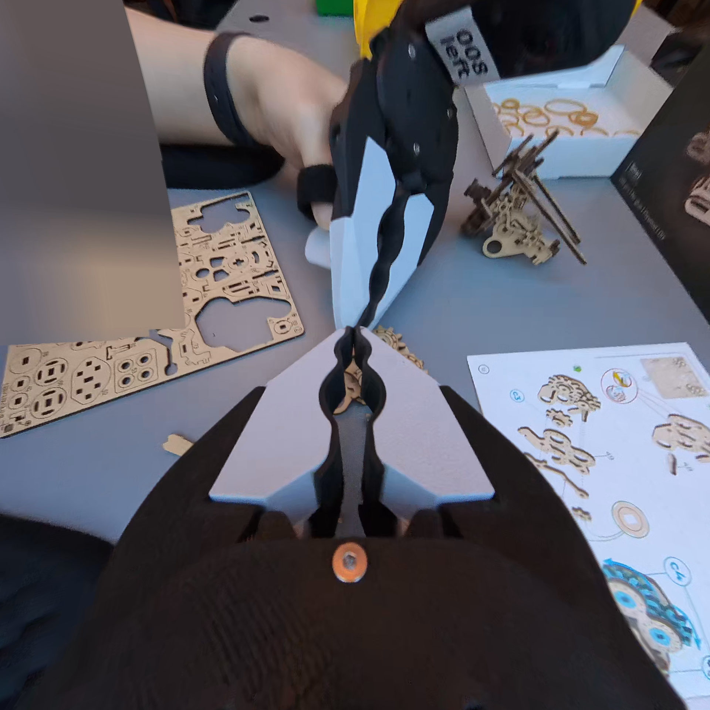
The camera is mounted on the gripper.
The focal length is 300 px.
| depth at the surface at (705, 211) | 20 cm |
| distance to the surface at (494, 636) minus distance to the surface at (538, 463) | -11 cm |
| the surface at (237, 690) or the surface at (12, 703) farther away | the surface at (12, 703) |
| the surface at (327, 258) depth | 18 cm |
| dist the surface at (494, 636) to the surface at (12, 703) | 17 cm |
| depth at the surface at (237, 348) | 19 cm |
